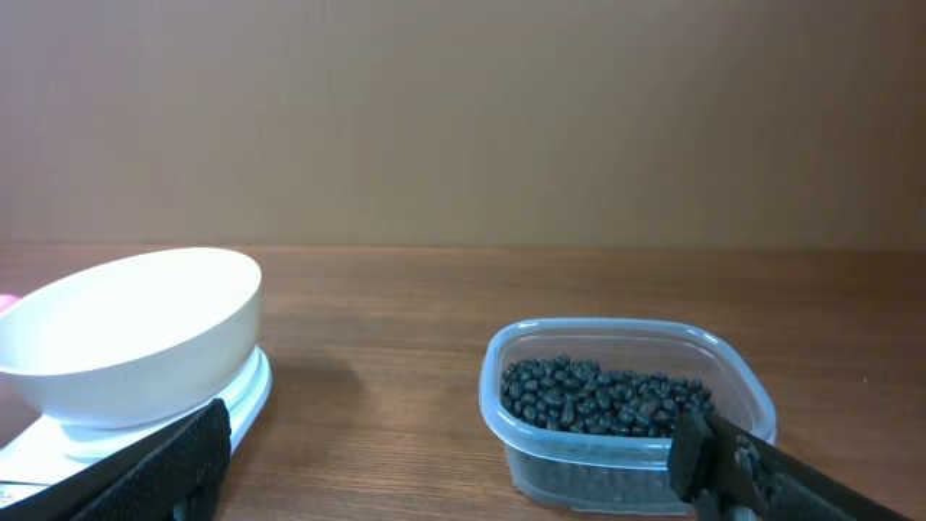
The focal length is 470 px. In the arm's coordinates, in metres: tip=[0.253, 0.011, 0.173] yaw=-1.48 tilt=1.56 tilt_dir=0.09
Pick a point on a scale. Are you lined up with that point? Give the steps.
Scale: pixel (55, 449)
Going straight down, the gripper lands: below the picture
Gap right in the picture ≈ -0.275 m
Gap up in the picture ≈ 0.155 m
Picture right, in the arm's axes = (cos(yaw), sin(yaw)) = (cos(-1.48), sin(-1.48)) = (0.091, -0.996)
Picture up, in the arm's axes = (-sin(yaw), cos(yaw)) = (0.996, 0.091)
Move = gap right × picture right + gap up × picture up = -0.275 × (0.091, -0.996) + 0.155 × (0.996, 0.091) = (0.129, 0.288) m
New position = tip + move = (0.253, 0.011) + (0.129, 0.288) = (0.382, 0.299) m
Distance to move = √(0.129² + 0.288²) = 0.316 m
Lined up (within 0.02 m)? 0.316 ≥ 0.02, so no
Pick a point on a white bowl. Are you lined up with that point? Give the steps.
White bowl: pixel (130, 339)
Going straight down, the gripper lands: below the picture
Gap right in the picture ≈ -0.268 m
Gap up in the picture ≈ 0.237 m
Picture right, in the arm's axes = (cos(yaw), sin(yaw)) = (cos(-1.48), sin(-1.48)) = (0.091, -0.996)
Picture up, in the arm's axes = (-sin(yaw), cos(yaw)) = (0.996, 0.091)
Move = gap right × picture right + gap up × picture up = -0.268 × (0.091, -0.996) + 0.237 × (0.996, 0.091) = (0.212, 0.288) m
New position = tip + move = (0.253, 0.011) + (0.212, 0.288) = (0.465, 0.299) m
Distance to move = √(0.212² + 0.288²) = 0.358 m
Lined up (within 0.02 m)? 0.358 ≥ 0.02, so no
